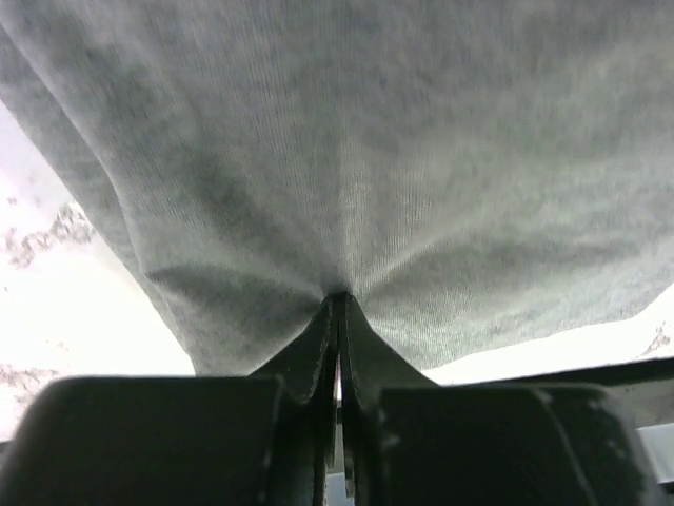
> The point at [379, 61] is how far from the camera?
3.5 inches
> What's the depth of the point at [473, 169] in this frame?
4.6 inches
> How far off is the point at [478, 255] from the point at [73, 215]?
4.9 inches
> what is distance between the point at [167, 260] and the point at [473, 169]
3.5 inches
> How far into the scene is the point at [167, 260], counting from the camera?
4.4 inches
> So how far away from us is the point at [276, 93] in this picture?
3.5 inches
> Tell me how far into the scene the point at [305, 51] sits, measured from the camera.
3.3 inches
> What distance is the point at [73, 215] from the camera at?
4.4 inches
